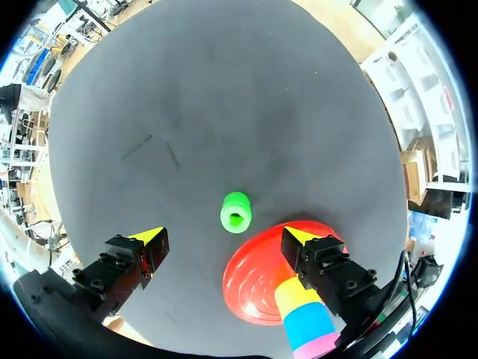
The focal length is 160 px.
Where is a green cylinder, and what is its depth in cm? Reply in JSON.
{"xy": [236, 213], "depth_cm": 12.3}
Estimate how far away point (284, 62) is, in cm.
16.1
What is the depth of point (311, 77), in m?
0.159
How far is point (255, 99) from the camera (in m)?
0.164
